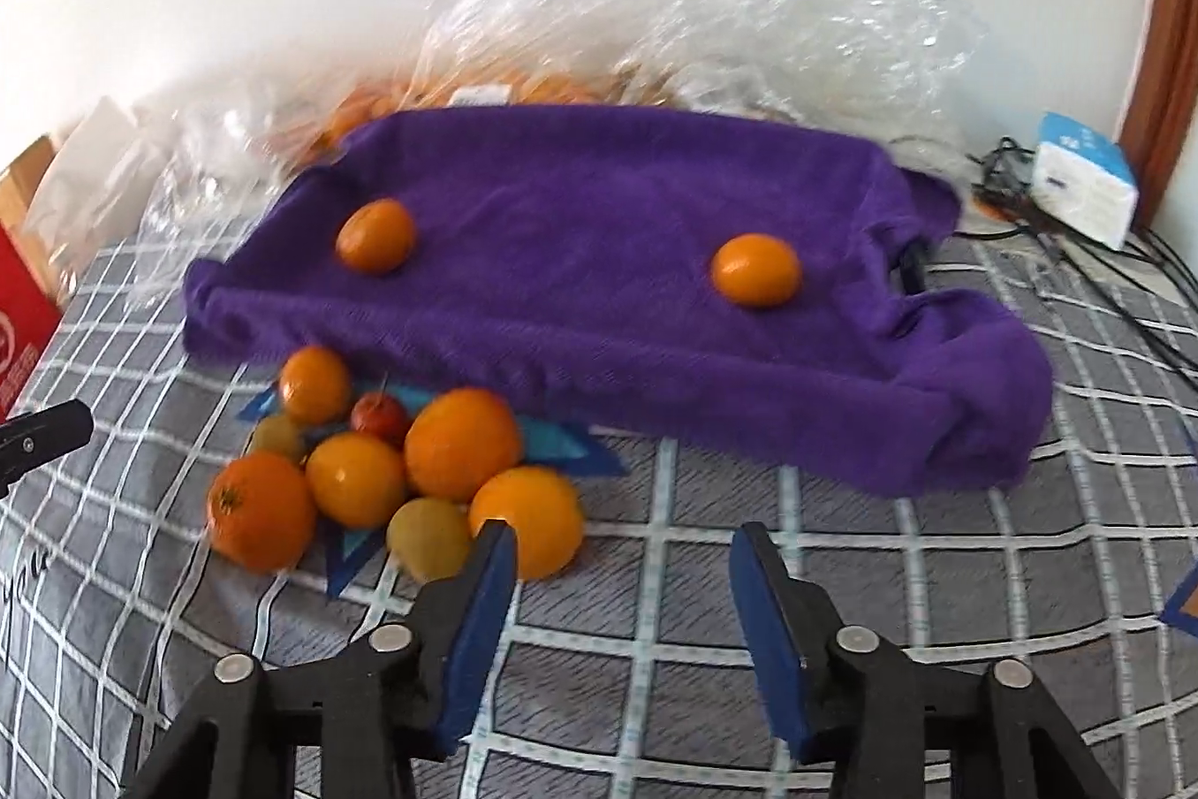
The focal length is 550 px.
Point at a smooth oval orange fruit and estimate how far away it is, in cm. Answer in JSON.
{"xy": [757, 270], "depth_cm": 21.1}
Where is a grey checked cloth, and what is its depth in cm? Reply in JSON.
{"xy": [620, 793], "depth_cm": 11.6}
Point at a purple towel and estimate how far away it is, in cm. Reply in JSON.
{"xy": [557, 282], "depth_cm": 24.3}
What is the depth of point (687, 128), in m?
0.299
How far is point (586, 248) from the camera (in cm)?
25.9
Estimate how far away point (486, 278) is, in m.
0.248
